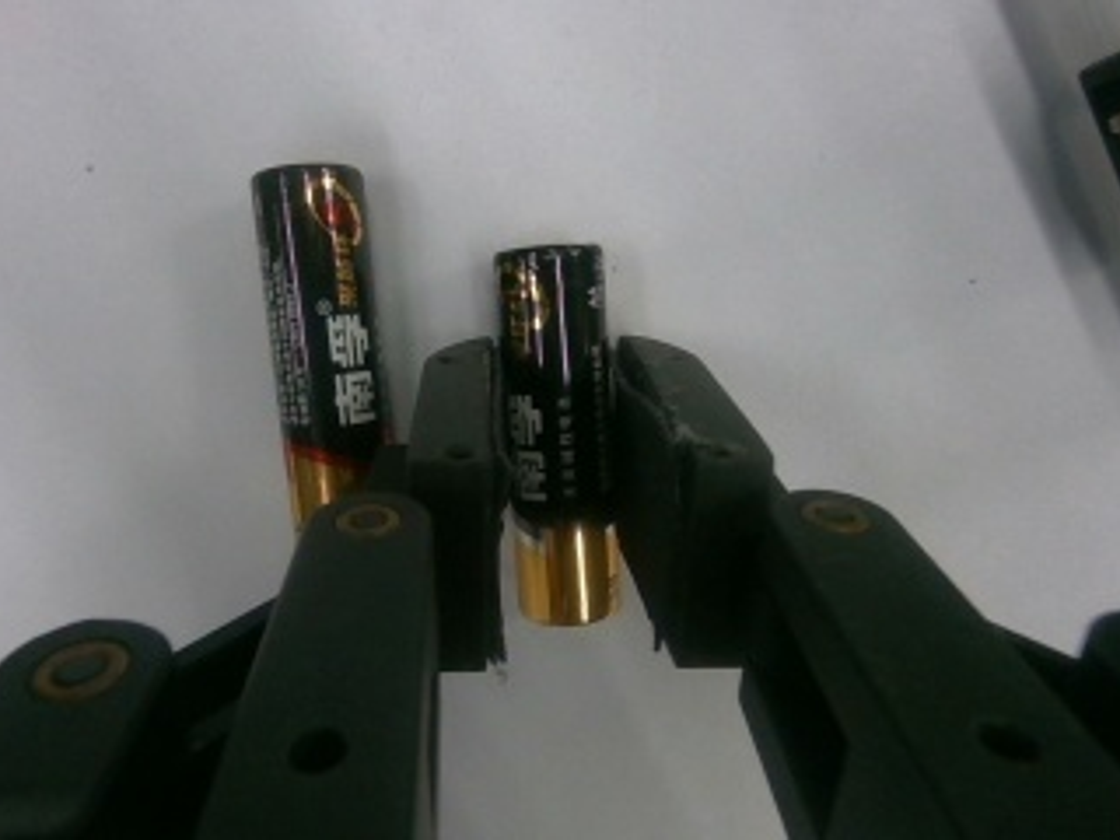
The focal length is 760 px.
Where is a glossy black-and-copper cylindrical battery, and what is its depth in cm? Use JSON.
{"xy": [554, 327], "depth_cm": 8.7}
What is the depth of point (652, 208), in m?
0.103
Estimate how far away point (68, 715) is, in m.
0.051
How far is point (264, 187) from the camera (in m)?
0.093
